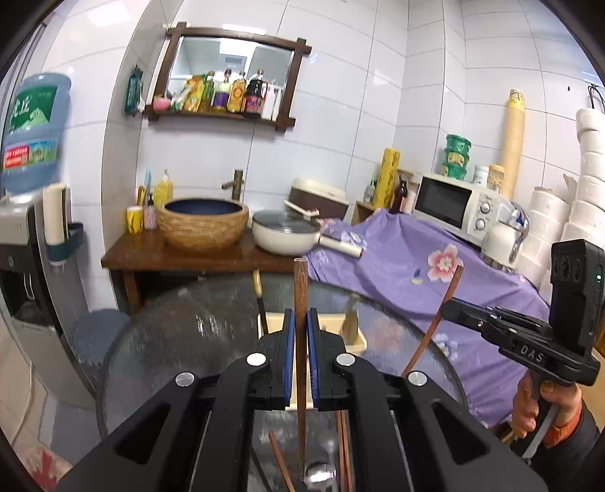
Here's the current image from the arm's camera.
The camera depth at pixel (341,419) is 32 cm.
From where the picture was taken, pixel (328,432) is about 29 cm away.
Measured from the camera, pixel (470,292) is 67 cm away.
Between pixel (236,264) and pixel (252,242), the one closer to the camera is pixel (236,264).
